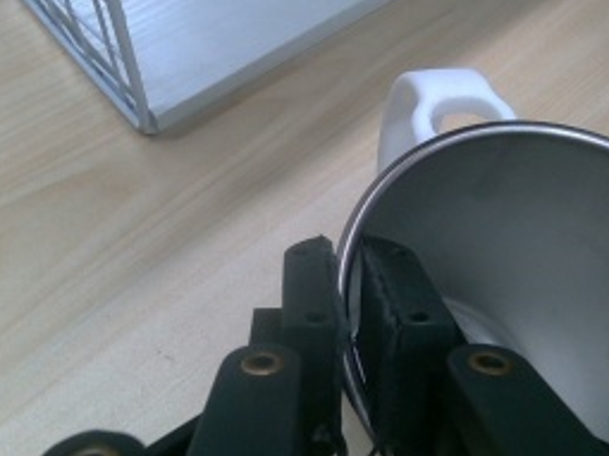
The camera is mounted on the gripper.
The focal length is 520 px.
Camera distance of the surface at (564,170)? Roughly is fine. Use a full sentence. Along the camera's viewing axis, the surface at (564,170) is 14 cm out.
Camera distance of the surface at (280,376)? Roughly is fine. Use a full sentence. Along the camera's viewing axis, the surface at (280,376) is 7 cm out.
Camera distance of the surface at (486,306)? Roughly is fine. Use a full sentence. Along the camera's viewing axis, the surface at (486,306) is 18 cm out.
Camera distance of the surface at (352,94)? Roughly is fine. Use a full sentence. Along the camera's viewing axis, the surface at (352,94) is 25 cm out.
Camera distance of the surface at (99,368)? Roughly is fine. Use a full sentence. Along the camera's viewing axis, the surface at (99,368) is 18 cm out.
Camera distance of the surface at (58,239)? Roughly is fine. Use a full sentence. Along the camera's viewing axis, the surface at (58,239) is 20 cm out.
